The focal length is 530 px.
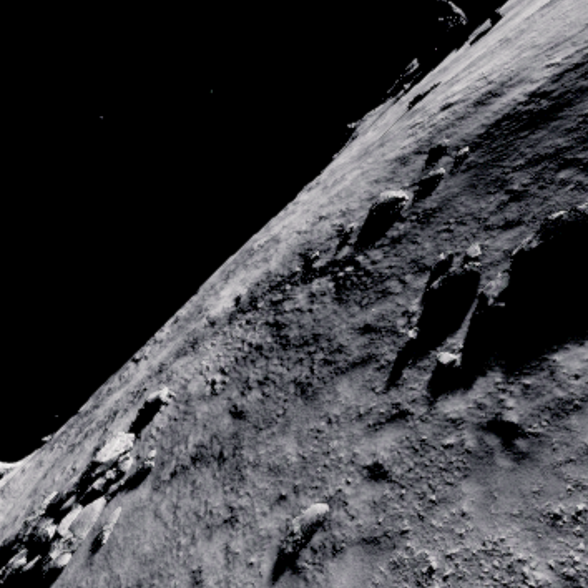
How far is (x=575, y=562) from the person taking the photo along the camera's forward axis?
5.81m

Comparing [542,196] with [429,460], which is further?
[542,196]

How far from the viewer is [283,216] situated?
1482 inches

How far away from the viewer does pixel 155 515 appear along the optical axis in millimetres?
14131

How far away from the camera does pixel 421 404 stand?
31.3 ft

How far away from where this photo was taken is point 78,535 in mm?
16026

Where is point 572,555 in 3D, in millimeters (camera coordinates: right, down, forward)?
(3036, 2775, 5882)

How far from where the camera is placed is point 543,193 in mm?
10864

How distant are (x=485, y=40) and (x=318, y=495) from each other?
134ft

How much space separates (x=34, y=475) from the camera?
29440 mm

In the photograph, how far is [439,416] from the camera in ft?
29.5

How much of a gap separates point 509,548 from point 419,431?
273 centimetres

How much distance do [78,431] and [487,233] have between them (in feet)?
83.9

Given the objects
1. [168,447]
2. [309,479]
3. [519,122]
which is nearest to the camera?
[309,479]

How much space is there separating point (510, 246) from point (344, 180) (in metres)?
17.0

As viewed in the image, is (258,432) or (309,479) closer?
(309,479)

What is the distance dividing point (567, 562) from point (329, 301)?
10373 mm

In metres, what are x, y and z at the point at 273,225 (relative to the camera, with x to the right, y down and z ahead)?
(-1.26, -5.03, 37.35)

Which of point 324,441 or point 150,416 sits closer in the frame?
point 324,441

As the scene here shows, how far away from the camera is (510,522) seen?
266 inches

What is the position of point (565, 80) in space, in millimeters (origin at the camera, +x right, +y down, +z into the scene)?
(7813, -6120, 13613)

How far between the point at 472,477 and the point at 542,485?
44.4 inches

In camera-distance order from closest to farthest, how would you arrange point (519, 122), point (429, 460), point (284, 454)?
point (429, 460) → point (284, 454) → point (519, 122)
